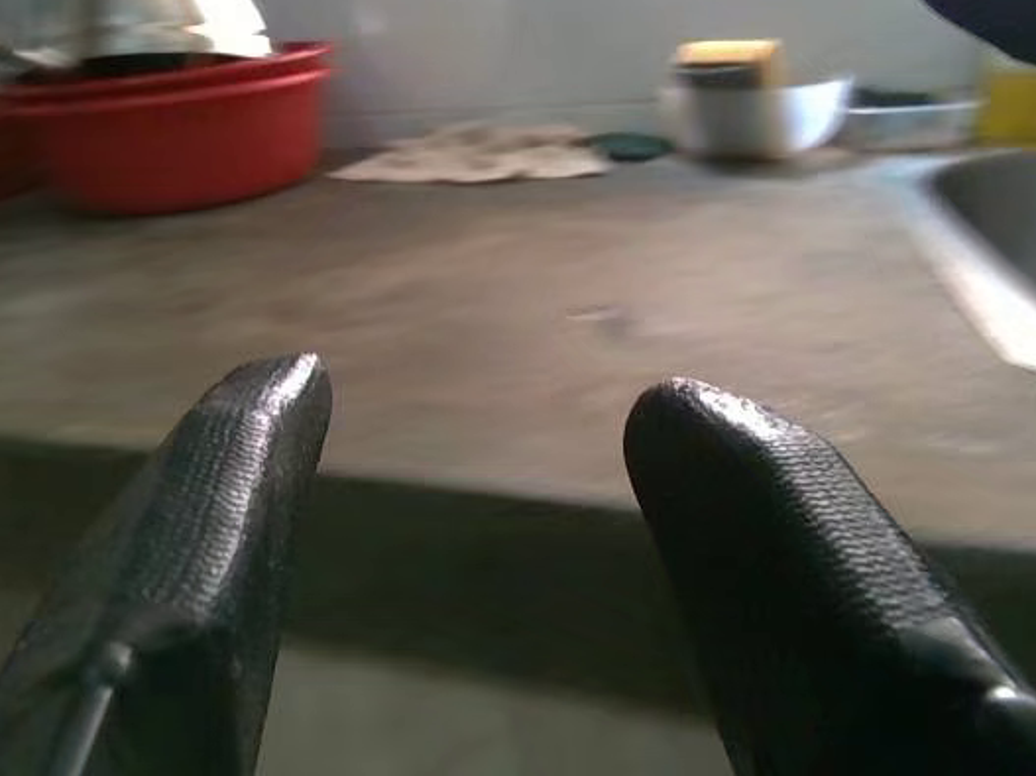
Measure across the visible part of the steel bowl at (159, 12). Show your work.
True size ≈ 17.5 cm
Edges: (31, 16), (257, 9)
Size in the image = √((257 - 31)² + (16 - 9)²) = 226 px
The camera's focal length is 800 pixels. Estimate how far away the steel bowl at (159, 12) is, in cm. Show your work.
Depth = focal length · true size / size in the image = 800 · 17.5 / 226 = 61.9 cm
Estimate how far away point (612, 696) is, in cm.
24.4
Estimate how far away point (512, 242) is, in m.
0.469
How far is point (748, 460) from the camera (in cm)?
7.8
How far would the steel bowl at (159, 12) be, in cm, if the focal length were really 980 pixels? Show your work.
Depth = focal length · true size / size in the image = 980 · 17.5 / 226 = 75.9 cm
